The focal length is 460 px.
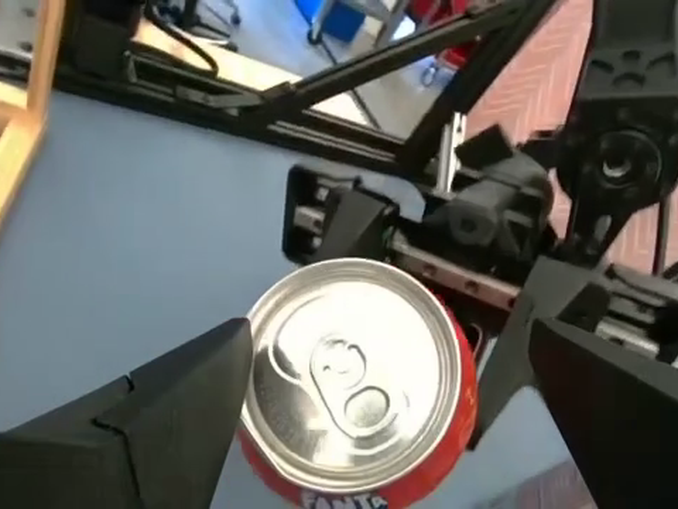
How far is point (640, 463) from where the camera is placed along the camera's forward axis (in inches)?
2.78

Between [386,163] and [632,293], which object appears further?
[386,163]

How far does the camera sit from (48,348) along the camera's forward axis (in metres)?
0.22

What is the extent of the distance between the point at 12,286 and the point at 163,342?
7.8 centimetres

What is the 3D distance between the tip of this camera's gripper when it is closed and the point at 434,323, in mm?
13

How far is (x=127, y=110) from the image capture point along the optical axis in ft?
1.26

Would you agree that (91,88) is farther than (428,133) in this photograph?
No

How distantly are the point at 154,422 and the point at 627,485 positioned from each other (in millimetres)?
76

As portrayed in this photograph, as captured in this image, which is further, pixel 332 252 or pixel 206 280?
pixel 206 280

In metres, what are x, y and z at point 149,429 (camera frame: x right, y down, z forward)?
(-0.026, 0.024, 0.063)

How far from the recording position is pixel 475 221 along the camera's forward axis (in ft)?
0.58

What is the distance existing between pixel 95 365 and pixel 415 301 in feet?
0.60

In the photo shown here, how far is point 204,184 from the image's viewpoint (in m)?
0.37

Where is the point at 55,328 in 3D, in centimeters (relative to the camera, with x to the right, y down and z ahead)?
(-14.0, 3.7, 22.7)

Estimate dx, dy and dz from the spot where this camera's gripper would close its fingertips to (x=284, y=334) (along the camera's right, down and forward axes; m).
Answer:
(-0.026, 0.001, 0.007)

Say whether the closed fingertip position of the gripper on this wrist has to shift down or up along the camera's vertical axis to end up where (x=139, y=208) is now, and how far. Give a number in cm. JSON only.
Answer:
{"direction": "up", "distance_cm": 5.1}

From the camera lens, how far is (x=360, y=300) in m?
0.12

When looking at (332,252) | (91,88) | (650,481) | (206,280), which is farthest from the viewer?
(91,88)

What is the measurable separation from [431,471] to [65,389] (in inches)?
7.18

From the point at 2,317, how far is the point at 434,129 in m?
0.50

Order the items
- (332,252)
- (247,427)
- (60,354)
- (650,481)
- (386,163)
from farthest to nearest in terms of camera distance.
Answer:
1. (386,163)
2. (60,354)
3. (332,252)
4. (247,427)
5. (650,481)

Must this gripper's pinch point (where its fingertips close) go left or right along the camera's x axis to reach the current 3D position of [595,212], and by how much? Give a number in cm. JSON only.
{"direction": "right", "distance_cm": 9.7}

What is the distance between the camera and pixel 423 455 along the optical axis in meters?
0.10

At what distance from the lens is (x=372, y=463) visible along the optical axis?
103 mm

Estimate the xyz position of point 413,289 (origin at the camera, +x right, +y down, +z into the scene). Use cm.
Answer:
(1.9, 0.9, 11.8)

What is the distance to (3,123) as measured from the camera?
29.2cm

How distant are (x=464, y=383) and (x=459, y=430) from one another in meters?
0.01
